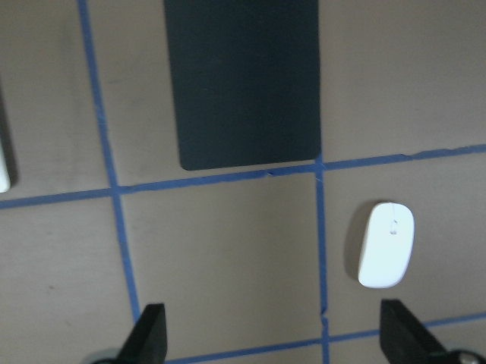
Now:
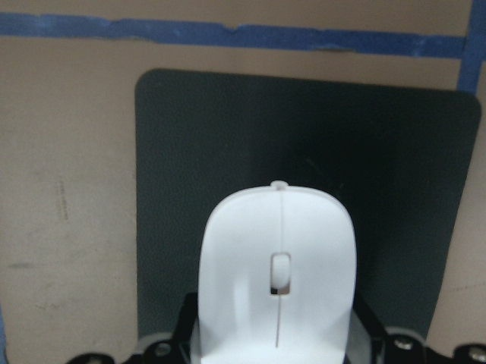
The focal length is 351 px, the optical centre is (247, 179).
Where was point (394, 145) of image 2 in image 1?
out of view
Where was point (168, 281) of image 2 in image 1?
[184, 80]
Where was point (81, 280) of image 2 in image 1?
[141, 86]
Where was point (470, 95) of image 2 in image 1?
out of view
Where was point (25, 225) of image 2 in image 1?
[112, 58]
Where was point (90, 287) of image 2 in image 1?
[146, 89]
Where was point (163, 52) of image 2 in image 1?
out of view
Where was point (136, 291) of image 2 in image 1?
[169, 88]
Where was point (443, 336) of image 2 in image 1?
[327, 94]
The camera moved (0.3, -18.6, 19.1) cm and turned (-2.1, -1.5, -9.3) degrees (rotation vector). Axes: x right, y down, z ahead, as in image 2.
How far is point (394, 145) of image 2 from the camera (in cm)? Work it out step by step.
Same point in image 1: out of view, so can't triangulate
Depth by eye ≈ 17.2 cm
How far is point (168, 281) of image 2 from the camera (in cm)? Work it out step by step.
Same point in image 1: (184, 80)
Lens distortion: small
With the camera's turn undone = (184, 80) rotated by (2.1, 1.5, 9.3) degrees = (211, 58)
Disparity in y = 58 − 281 = -223 px
Pixels from centre = 58 − 179 = -121 px
Depth = (focal length × move down − pixels from centre × move ahead) / disparity = (351 × (-18.6) − (-121) × 19.1) / (-223) = (-6528.6 − (-2311.1)) / (-223) = -4217.5 / (-223) = 18.9 cm
